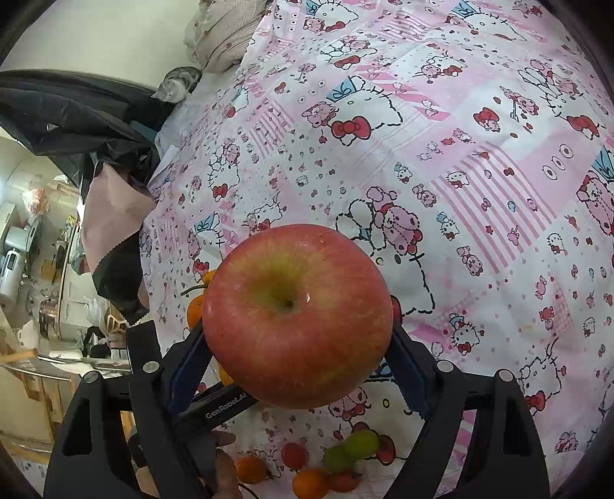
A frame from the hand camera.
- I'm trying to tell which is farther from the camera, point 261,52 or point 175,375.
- point 261,52
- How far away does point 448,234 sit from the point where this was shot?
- 17.4 cm
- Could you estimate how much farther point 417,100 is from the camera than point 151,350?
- 5.5 cm
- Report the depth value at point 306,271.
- 8.8 cm
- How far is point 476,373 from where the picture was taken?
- 13.5 cm
